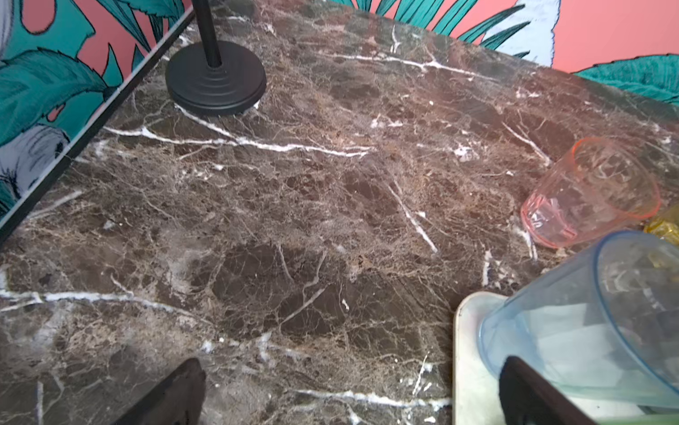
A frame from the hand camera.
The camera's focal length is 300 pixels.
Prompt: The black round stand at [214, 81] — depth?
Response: 34.7 cm.

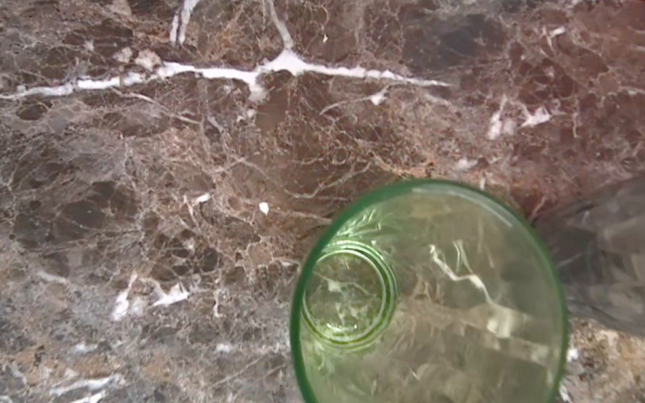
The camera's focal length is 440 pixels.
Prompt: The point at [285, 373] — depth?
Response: 25.4 cm.

